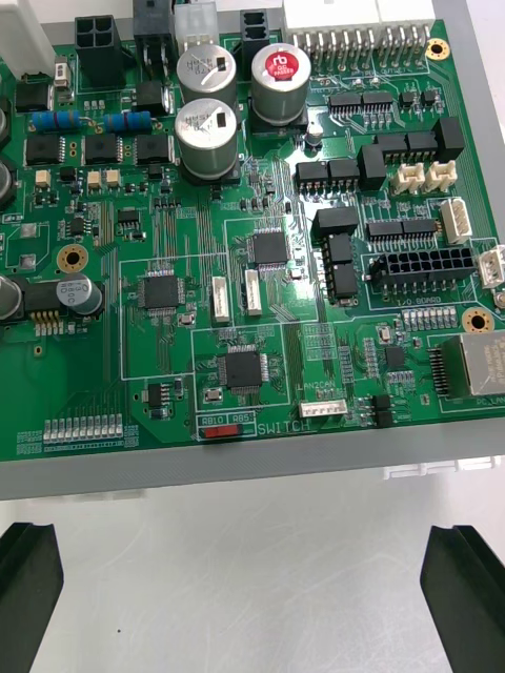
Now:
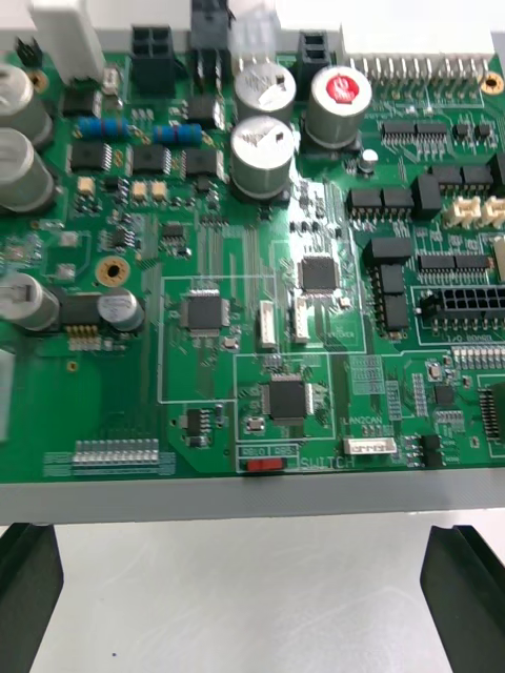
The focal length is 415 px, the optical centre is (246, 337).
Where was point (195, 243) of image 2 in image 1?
[150, 226]
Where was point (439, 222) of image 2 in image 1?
[387, 190]
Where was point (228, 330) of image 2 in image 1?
[185, 308]
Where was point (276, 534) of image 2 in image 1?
[268, 509]
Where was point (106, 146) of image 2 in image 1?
[61, 139]
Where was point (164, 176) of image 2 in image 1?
[118, 163]
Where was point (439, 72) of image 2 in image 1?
[383, 41]
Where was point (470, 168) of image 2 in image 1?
[415, 135]
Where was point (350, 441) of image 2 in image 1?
[304, 405]
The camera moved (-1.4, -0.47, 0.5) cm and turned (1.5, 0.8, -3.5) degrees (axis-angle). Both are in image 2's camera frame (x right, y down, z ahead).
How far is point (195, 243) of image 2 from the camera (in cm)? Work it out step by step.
In image 1: (150, 226)
Lens distortion: small
With the camera's turn undone = (150, 226) rotated by (-1.5, -0.8, 3.5) degrees = (151, 231)
Parallax in x = 151 − 195 = -44 px
Pixels from centre = 151 − 246 = -95 px
Depth = (focal length × move right − pixels from centre × move ahead) ÷ parallax = (415 × (-1.4) − (-95) × 0.5) ÷ (-44) = (-581 − (-47.5)) ÷ (-44) = -533.5 ÷ (-44) = 12.1 cm
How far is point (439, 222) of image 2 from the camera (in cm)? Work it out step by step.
In image 1: (387, 190)
Lens distortion: small
With the camera's turn undone = (387, 190) rotated by (-1.5, -0.8, 3.5) degrees = (388, 211)
Parallax in x = 388 − 439 = -51 px
Pixels from centre = 388 − 246 = 142 px
Depth = (focal length × move right − pixels from centre × move ahead) ÷ parallax = (415 × (-1.4) − 142 × 0.5) ÷ (-51) = (-581 − 71) ÷ (-51) = -652 ÷ (-51) = 12.8 cm
